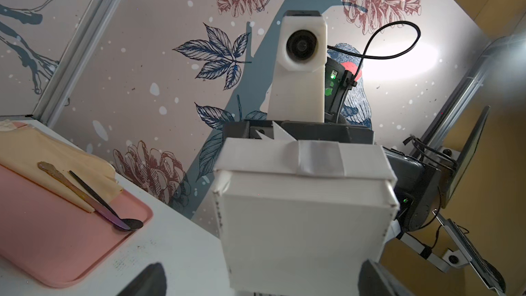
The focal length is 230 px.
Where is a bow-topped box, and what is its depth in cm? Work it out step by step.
Pixel: (304, 198)
Edge pixels: (213, 200), (389, 224)
Span in the image = sqrt((389 - 213)**2 + (224 - 200)**2) = 178 px
Physical span ~ 6.9 cm
Distance from the camera = focal length * physical span / span in the image = 230 * 6.9 / 178 = 8.9 cm
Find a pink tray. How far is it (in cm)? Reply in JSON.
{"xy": [56, 241], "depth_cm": 37.1}
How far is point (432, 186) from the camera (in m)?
0.41
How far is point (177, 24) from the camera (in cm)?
66.4
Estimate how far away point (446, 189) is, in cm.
57.6
